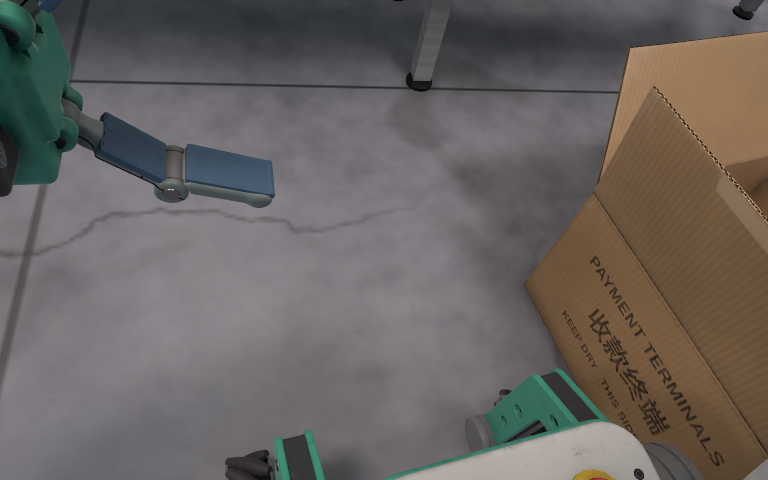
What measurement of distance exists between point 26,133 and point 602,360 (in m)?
0.804

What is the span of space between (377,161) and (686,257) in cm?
61.8

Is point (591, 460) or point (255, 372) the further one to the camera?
point (255, 372)

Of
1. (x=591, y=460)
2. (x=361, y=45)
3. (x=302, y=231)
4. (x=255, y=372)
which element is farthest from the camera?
(x=361, y=45)

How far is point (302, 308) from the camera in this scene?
0.897 meters

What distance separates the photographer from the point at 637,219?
27.04 inches

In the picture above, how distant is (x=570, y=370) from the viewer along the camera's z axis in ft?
2.965

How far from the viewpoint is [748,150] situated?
2.775 ft

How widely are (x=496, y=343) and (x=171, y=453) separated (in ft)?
1.703

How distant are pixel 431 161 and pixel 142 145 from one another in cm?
90.8

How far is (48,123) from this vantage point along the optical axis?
195 mm

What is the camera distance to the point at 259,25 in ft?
4.160

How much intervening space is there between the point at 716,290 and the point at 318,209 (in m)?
0.644

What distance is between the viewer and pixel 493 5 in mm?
1460

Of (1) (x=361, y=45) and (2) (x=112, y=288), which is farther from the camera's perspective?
(1) (x=361, y=45)

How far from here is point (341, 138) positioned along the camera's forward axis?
3.658 ft

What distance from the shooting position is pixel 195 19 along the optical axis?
4.084 ft

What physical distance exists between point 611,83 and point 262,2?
871mm

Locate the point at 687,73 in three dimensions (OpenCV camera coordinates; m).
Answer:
(0.395, -0.217, 0.716)

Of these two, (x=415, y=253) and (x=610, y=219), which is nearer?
(x=610, y=219)

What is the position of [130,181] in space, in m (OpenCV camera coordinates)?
(-0.451, -0.104, 0.980)

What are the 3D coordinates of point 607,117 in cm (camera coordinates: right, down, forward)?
(52.0, -28.5, 128.1)

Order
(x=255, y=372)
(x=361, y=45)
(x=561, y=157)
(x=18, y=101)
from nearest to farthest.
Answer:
(x=18, y=101), (x=255, y=372), (x=561, y=157), (x=361, y=45)
